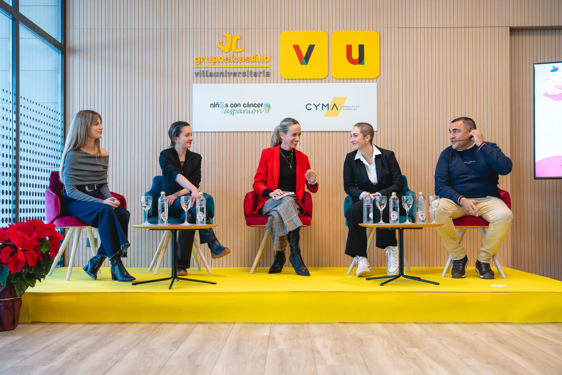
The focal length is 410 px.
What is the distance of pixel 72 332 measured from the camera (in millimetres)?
2371

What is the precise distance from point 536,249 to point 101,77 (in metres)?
4.73

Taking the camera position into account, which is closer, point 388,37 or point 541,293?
point 541,293

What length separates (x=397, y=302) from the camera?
2564 mm

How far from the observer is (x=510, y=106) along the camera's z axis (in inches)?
163

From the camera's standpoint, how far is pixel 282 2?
4098 millimetres

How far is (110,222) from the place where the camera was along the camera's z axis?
113 inches

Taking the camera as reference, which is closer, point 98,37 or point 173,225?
point 173,225

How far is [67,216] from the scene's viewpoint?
121 inches

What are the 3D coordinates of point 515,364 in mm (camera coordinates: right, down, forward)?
(1062, 800, 1851)

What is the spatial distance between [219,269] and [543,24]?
13.1 ft

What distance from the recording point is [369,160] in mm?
3500

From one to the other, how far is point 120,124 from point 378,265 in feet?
9.64

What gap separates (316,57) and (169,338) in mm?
2968

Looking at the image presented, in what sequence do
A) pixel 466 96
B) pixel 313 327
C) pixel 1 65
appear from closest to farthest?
pixel 313 327
pixel 1 65
pixel 466 96

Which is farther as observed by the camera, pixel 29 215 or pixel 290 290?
pixel 29 215

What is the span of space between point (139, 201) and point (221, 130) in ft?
3.55

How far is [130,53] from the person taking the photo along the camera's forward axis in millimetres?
4105

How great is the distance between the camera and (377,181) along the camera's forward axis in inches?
136

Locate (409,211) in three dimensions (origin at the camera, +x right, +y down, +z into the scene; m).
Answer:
(1.07, 0.20, 3.40)

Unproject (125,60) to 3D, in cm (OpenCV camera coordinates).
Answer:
(-157, -127, 411)

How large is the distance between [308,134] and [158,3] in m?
2.01

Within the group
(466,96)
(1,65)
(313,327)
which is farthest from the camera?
(466,96)
